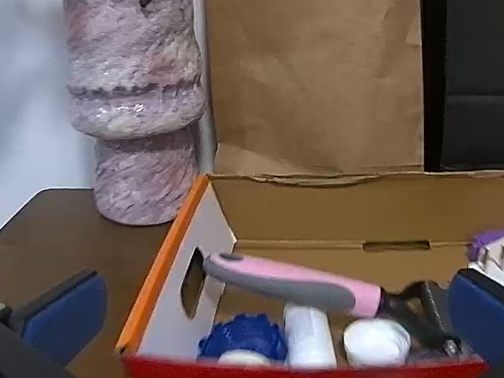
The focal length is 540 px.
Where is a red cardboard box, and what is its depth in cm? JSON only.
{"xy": [391, 231], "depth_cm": 44.8}
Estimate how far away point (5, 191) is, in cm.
63.1
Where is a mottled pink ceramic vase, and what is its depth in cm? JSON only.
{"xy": [135, 58], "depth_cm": 43.8}
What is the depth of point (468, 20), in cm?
42.7
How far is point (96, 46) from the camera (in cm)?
43.4
